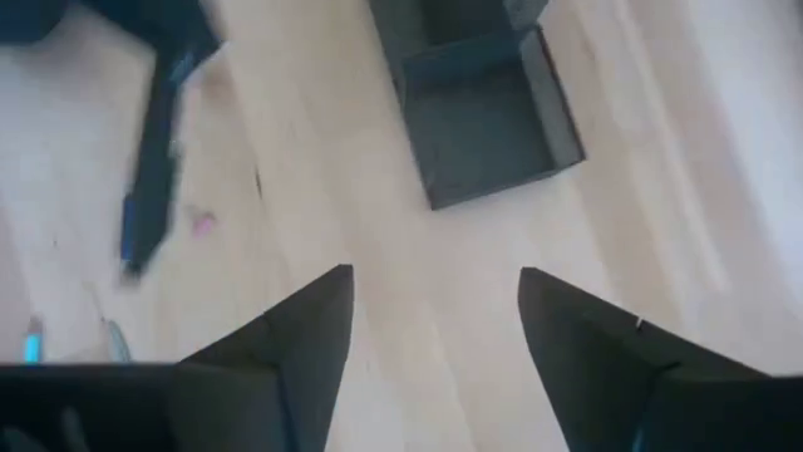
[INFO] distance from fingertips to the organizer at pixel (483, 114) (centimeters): 24.3
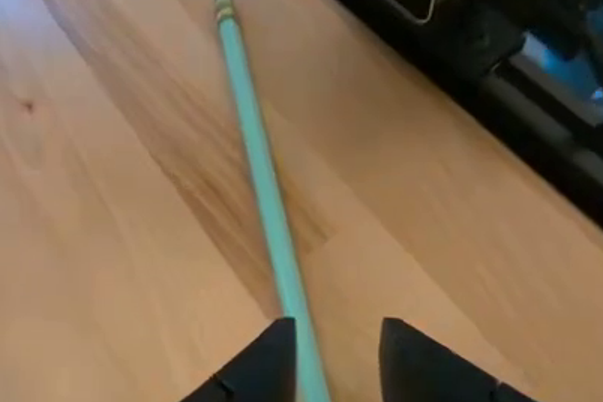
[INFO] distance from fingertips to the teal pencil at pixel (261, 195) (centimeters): 7.2
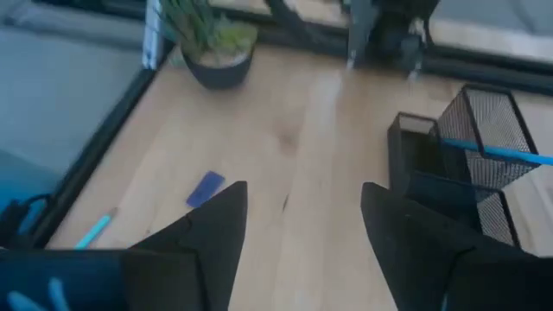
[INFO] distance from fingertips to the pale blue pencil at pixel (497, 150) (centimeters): 27.9
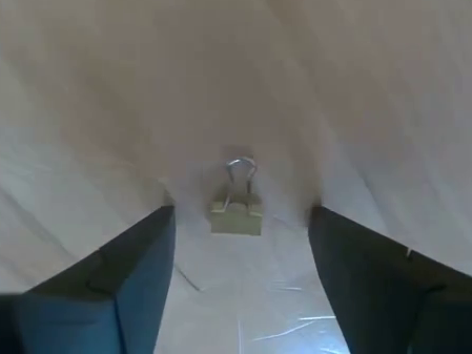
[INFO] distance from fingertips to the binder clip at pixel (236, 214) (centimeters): 0.8
